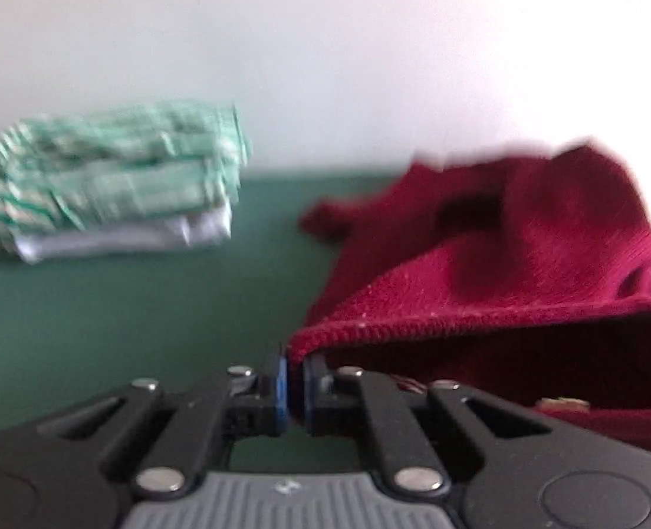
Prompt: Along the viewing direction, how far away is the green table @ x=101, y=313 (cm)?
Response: roughly 31 centimeters

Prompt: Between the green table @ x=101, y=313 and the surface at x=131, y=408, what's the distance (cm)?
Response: roughly 26 centimeters

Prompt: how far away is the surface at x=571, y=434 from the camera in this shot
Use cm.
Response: roughly 7 centimeters

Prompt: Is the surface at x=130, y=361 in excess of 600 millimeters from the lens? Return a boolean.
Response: false

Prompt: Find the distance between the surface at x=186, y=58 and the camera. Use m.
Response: roughly 0.42 meters

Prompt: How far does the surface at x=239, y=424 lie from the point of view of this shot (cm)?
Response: roughly 9 centimeters

